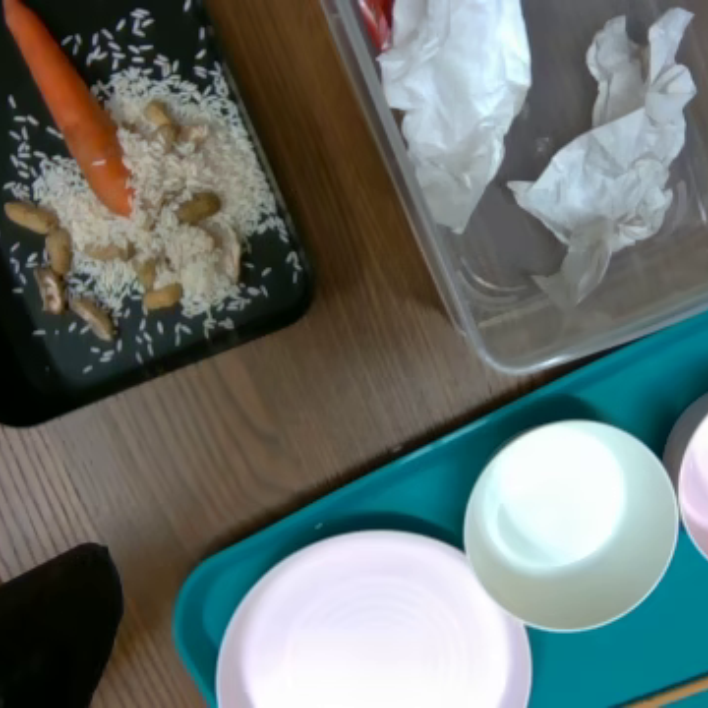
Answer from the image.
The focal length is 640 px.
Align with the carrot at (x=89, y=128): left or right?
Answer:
Compared with the jaws, the carrot at (x=89, y=128) is off to the left.
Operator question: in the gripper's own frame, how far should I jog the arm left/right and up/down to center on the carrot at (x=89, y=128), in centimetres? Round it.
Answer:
The sideways and vertical offset from the gripper's axis to the carrot at (x=89, y=128) is 17cm left and 3cm up.
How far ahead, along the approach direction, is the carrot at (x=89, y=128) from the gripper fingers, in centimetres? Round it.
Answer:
The gripper's remaining advance to be level with the carrot at (x=89, y=128) is 27cm.
